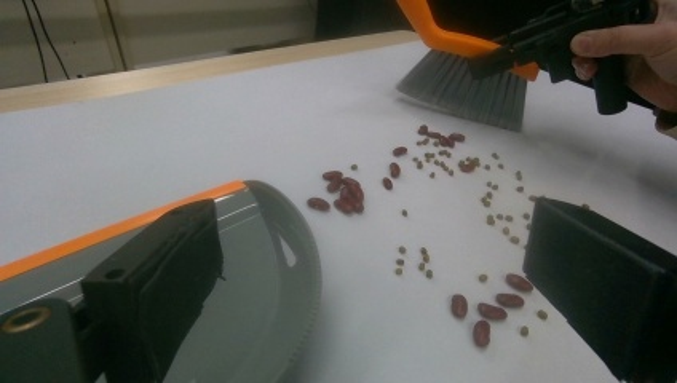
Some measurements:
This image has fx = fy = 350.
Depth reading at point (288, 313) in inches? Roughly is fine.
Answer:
7 inches.
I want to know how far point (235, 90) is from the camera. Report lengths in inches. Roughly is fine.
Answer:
15 inches.
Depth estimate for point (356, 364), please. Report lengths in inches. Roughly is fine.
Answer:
7 inches.
